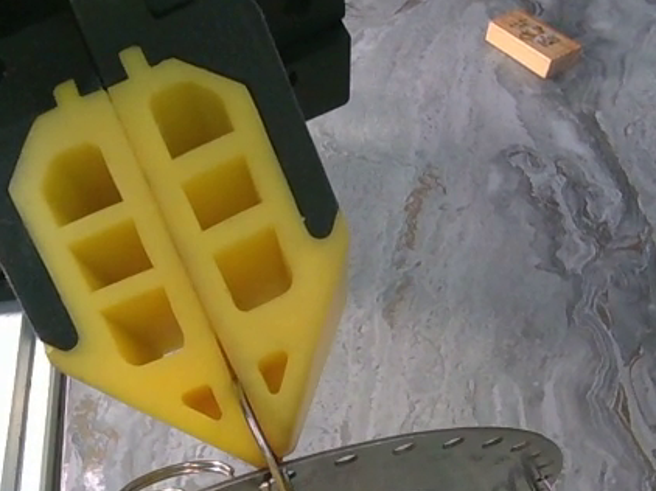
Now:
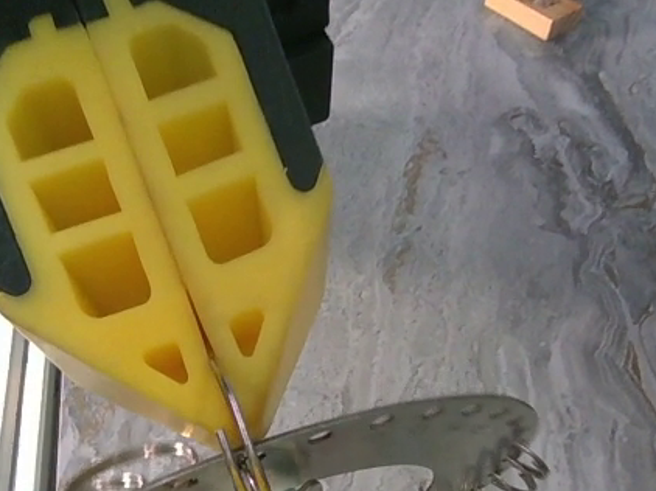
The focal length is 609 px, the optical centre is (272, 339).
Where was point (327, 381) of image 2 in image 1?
[326, 415]
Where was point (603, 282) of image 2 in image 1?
[596, 323]
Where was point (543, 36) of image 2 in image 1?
[542, 74]
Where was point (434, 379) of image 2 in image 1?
[431, 416]
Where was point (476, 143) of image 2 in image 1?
[475, 180]
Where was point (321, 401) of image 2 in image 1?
[320, 435]
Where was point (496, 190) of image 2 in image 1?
[494, 227]
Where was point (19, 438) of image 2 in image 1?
[22, 465]
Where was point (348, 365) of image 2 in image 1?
[348, 400]
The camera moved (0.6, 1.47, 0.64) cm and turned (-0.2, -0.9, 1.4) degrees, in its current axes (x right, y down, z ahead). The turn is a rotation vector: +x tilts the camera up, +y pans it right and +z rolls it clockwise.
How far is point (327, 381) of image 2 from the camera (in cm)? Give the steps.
Match in image 1: (326, 415)
Lens distortion: small
Without the rotation = (326, 415) rotated by (0.2, 0.9, -1.4) degrees = (337, 411)
Shift in y = 411 - 381 = 30 px
Pixels from centre = 411 - 339 = 72 px
Depth = (focal length * move down - pixels from centre * move ahead) / shift = (609 * 1.47 - 72 * 0.64) / 30 = (895.23 - 46.08) / 30 = 849.15 / 30 = 28.3 cm
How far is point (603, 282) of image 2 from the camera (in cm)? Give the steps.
Match in image 1: (596, 323)
Lens distortion: small
Without the rotation = (596, 323) rotated by (0.2, 0.9, -1.4) degrees = (608, 313)
Shift in y = 313 - 282 = 31 px
Pixels from centre = 313 - 339 = -26 px
Depth = (focal length * move down - pixels from centre * move ahead) / shift = (609 * 1.47 - (-26) * 0.64) / 31 = (895.23 - (-16.64)) / 31 = 911.87 / 31 = 29.4 cm
